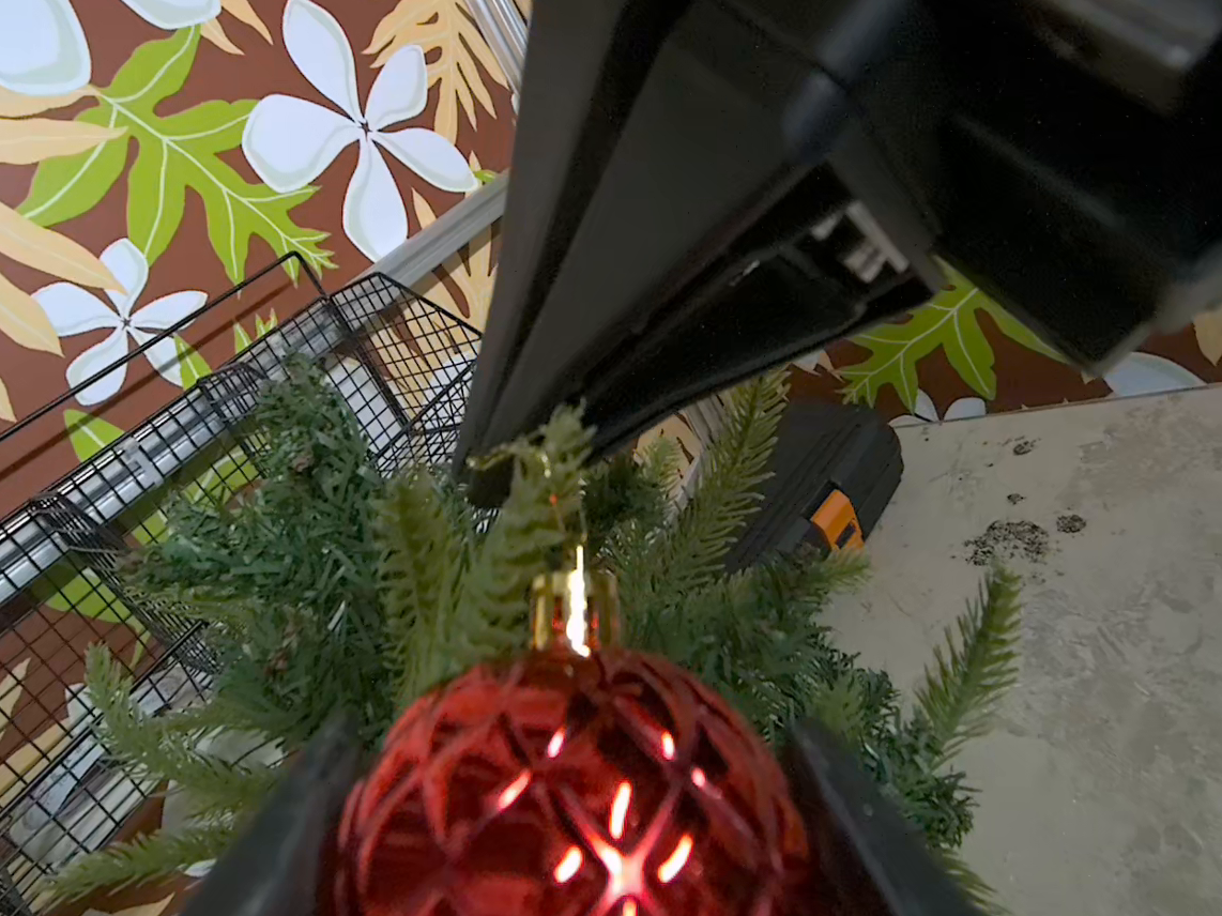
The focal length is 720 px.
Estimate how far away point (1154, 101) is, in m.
0.062
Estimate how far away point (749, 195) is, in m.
0.072
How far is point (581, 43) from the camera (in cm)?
8.6
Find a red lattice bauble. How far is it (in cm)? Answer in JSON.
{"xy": [569, 850], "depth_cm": 6.4}
